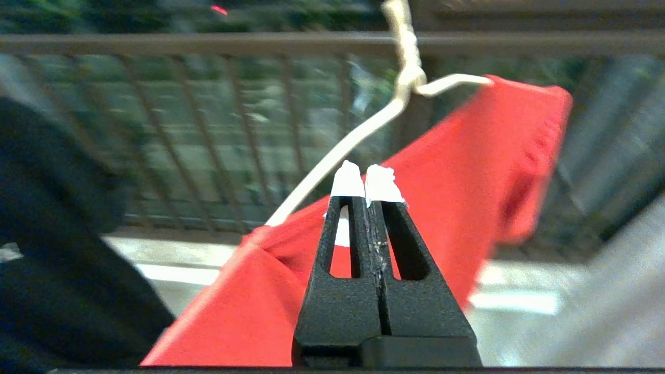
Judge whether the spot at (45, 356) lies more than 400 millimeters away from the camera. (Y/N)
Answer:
Y
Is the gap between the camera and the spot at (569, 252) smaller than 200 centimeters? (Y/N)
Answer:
Y
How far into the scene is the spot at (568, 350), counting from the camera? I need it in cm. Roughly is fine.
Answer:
63
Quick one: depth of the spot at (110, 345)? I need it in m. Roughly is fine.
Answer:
0.72
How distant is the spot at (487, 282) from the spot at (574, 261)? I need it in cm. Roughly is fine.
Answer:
32
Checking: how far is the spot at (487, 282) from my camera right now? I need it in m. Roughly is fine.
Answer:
1.13
